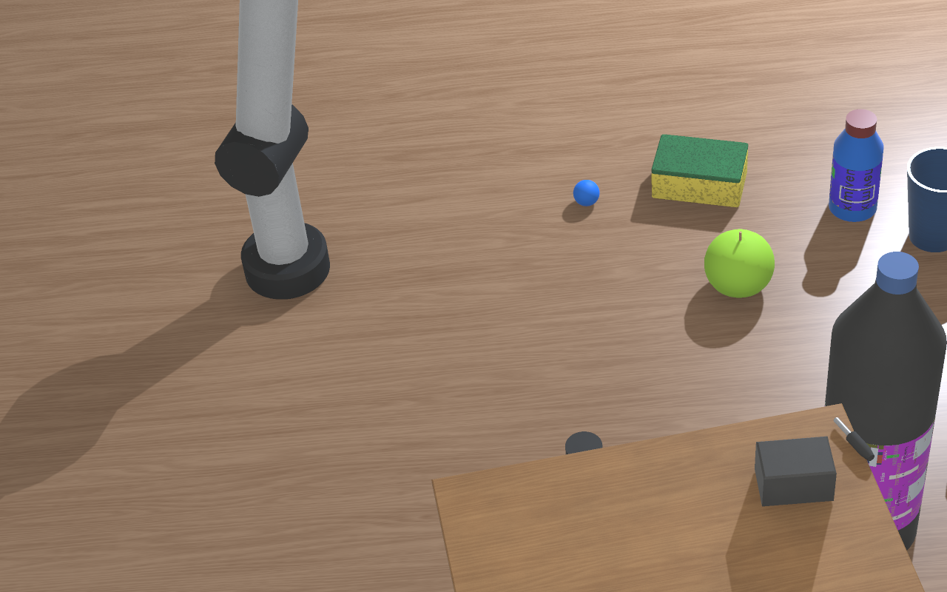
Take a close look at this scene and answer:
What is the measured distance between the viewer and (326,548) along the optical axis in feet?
5.17

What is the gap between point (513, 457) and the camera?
1634 millimetres

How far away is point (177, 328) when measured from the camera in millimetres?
1788

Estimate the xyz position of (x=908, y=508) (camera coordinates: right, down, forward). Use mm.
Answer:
(361, 176, 1479)

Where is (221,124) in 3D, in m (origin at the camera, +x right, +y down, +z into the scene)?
(-0.285, -0.194, 2.015)

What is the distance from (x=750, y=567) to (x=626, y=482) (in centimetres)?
10.7

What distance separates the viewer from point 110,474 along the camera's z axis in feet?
5.44

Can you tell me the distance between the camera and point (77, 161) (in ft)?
6.52

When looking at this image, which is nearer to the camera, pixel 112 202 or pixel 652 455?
pixel 652 455

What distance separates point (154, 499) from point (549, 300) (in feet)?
1.43

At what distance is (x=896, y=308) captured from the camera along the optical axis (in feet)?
4.40

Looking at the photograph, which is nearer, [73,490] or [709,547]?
[709,547]

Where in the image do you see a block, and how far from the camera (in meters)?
(794, 471), 1.163 meters

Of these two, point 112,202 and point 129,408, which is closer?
point 129,408

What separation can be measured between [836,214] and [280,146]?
576 millimetres

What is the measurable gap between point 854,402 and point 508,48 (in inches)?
32.24

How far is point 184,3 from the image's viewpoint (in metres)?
2.19

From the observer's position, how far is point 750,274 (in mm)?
1716
